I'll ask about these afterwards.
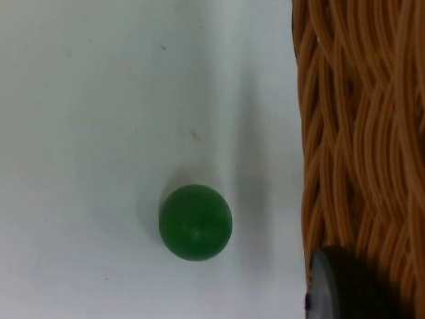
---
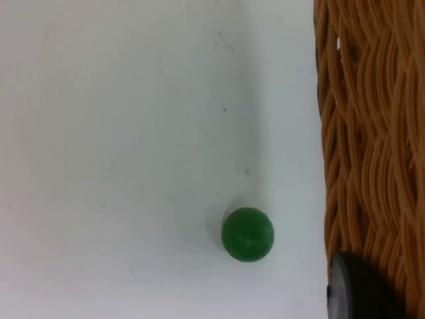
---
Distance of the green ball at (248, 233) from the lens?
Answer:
32.2 centimetres
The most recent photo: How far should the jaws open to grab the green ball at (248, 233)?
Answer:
4.3 centimetres
